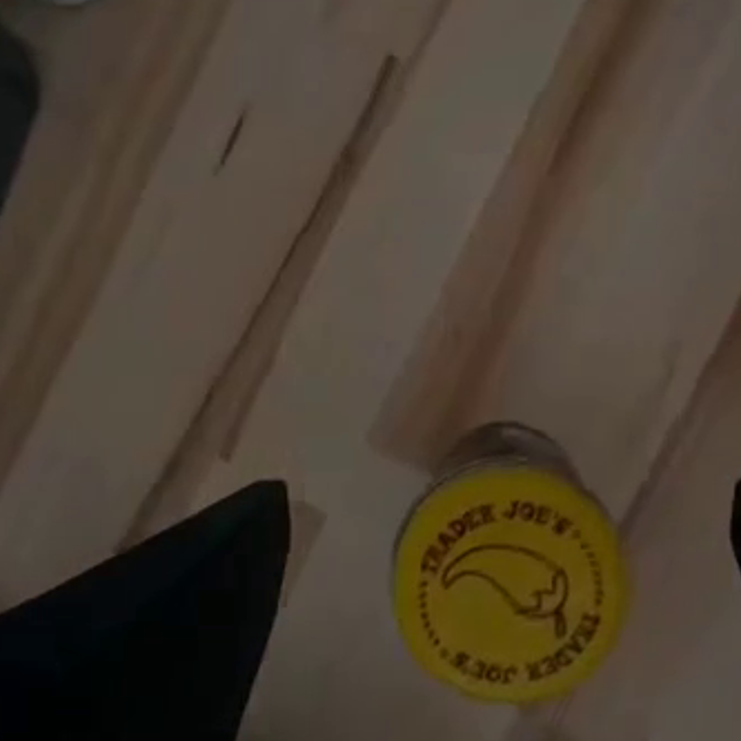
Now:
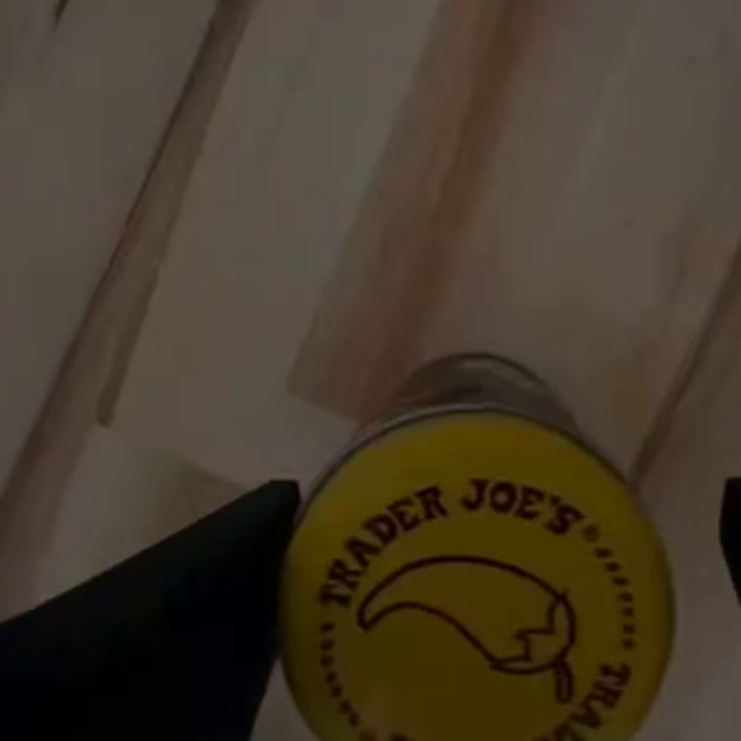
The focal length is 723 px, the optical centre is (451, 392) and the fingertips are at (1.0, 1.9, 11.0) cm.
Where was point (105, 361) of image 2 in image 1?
[231, 412]
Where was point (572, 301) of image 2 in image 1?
[586, 389]
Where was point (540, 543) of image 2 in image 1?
[548, 539]
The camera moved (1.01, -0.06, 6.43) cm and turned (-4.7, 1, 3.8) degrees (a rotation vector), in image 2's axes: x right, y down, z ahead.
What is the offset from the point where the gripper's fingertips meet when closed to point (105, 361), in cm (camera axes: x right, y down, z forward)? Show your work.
Match in image 1: (231, 412)
Lens distortion: small
With the camera's turn undone = (231, 412) rotated by (4.7, -1, -3.8) degrees = (217, 368)
Parallax in x = 217 − 105 = 112 px
Pixels from centre = 217 − 451 = -234 px
Depth = (focal length × move right − pixels from centre × move ahead) / parallax = (723 × 1.01 − (-234) × 6.43) / 112 = (730.23 − (-1504.62)) / 112 = 2234.85 / 112 = 20.0 cm
Right of the camera = (x − centre x) × depth / focal length = (105 − 451) × 20.0 / 723 = -9.6 cm
Down from the camera = (y − centre y) × depth / focal length = (361 − 392) × 20.0 / 723 = -0.9 cm
Offset = (right, down, depth) − fingertips = (-9.6, -0.9, 20.0) − (1.0, 1.9, 11.0) = (-10.6, -2.8, 9.0) cm
Would closing now pinch that exact spot? no
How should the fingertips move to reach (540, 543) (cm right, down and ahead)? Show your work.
Match in image 1: (548, 539)
Lens distortion: small
With the camera's turn undone = (548, 539) rotated by (4.7, -1, -3.8) degrees = (541, 472)
Parallax in y = 472 − 543 = -71 px
Pixels from centre = 472 − 392 = 80 px
Depth = (focal length × move down − pixels from centre × move ahead) / parallax = (723 × (-0.06) − 80 × 6.43) / (-71) = (-43.38 − 514.4) / (-71) = -557.78 / (-71) = 7.9 cm
Right of the camera = (x − centre x) × depth / focal length = (540 − 451) × 7.9 / 723 = 1.0 cm
Down from the camera = (y − centre y) × depth / focal length = (543 − 392) × 7.9 / 723 = 1.6 cm
Offset = (right, down, depth) − fingertips = (1.0, 1.6, 7.9) − (1.0, 1.9, 11.0) = (0.0, -0.3, -3.1) cm
Would closing now pinch that exact spot? maybe
